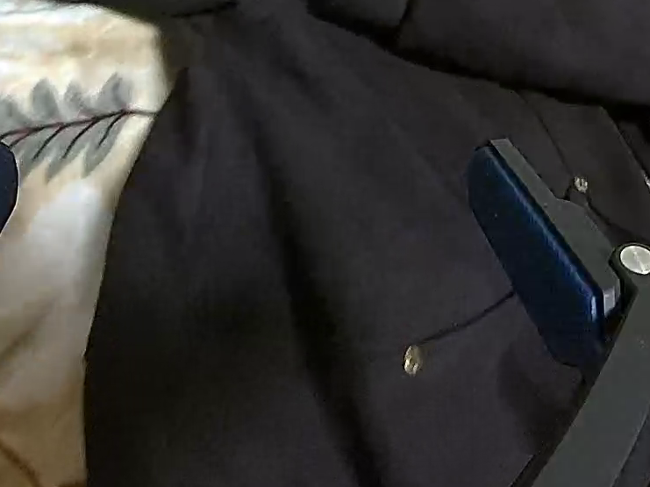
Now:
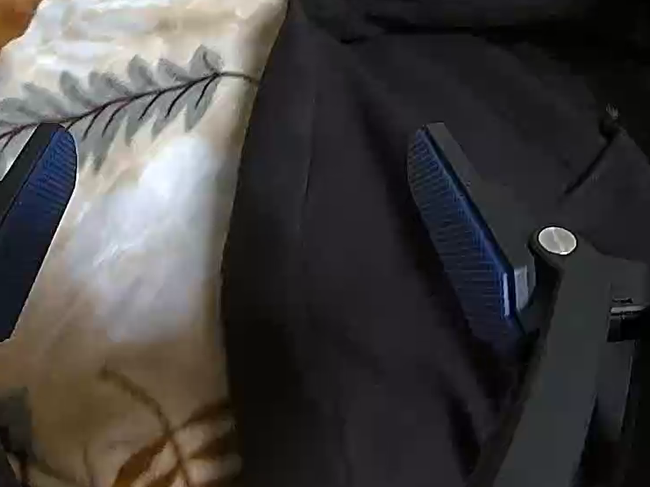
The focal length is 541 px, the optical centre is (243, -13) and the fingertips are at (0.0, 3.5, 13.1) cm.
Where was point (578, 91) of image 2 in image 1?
[542, 149]
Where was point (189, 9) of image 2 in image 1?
[107, 29]
